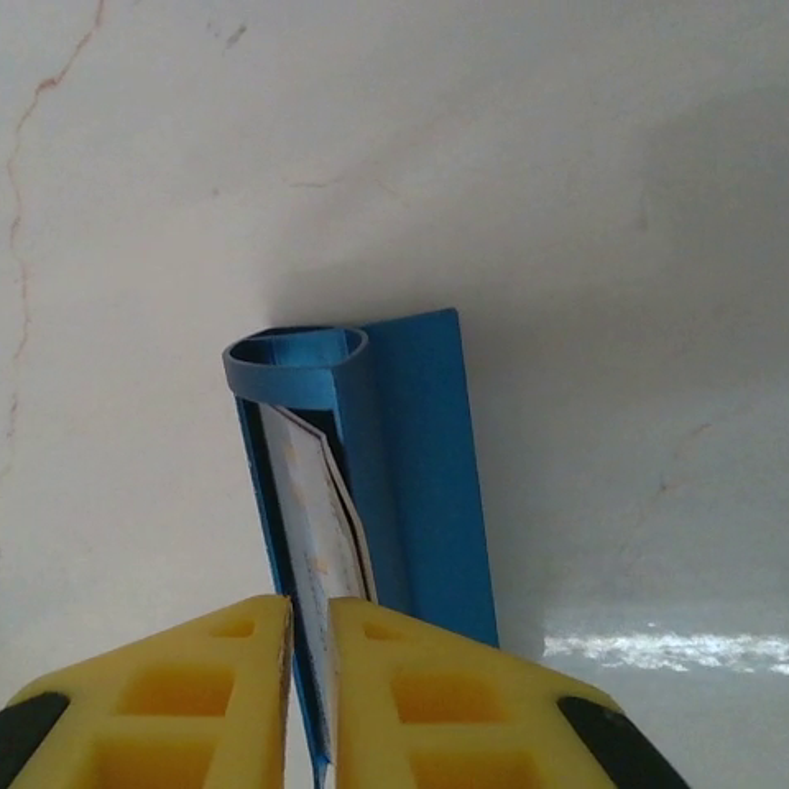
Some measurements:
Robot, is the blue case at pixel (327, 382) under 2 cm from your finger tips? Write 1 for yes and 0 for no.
0
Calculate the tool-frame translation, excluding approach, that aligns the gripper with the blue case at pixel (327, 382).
0.2 cm to the right, then 3.3 cm up
